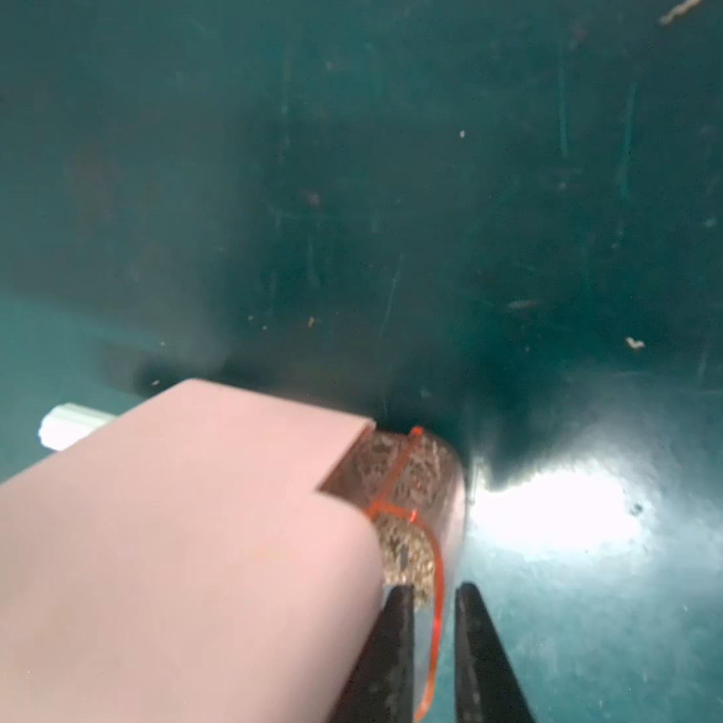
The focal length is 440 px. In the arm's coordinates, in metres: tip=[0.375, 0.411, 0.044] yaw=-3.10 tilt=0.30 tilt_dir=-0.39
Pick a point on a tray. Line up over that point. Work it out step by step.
Tray: at (413, 494)
Spot straight below the gripper: (437, 557)
Error right in the picture ≈ -0.004 m
Error up in the picture ≈ 0.023 m
Picture right, in the arm's axes = (cos(yaw), sin(yaw)) = (cos(-3.10), sin(-3.10)) = (-0.999, -0.042)
Picture up, in the arm's axes = (-sin(yaw), cos(yaw)) = (0.042, -0.999)
Move = error right * picture right + error up * picture up = -0.004 * (-0.999, -0.042) + 0.023 * (0.042, -0.999) = (0.005, -0.023) m
Target = tip + move = (0.375, 0.411) + (0.005, -0.023) = (0.380, 0.388) m
Distance to move = sqrt(0.005^2 + (-0.023)^2) = 0.024 m
Already lined up (within 0.02 m)? 0.024 >= 0.02, so no
